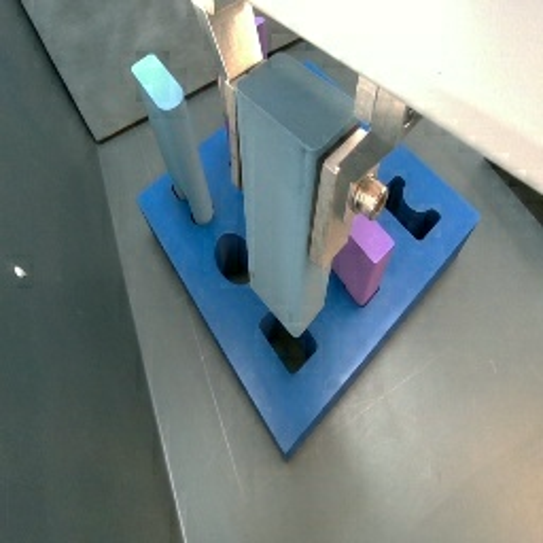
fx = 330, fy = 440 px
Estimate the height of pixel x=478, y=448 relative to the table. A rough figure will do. roughly 0 mm
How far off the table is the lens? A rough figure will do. roughly 300 mm
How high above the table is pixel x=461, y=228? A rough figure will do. roughly 50 mm
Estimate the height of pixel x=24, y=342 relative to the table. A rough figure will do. roughly 110 mm
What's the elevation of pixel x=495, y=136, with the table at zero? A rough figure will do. roughly 250 mm
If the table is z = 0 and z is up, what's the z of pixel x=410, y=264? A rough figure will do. roughly 49 mm
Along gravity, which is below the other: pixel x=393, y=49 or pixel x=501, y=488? pixel x=501, y=488
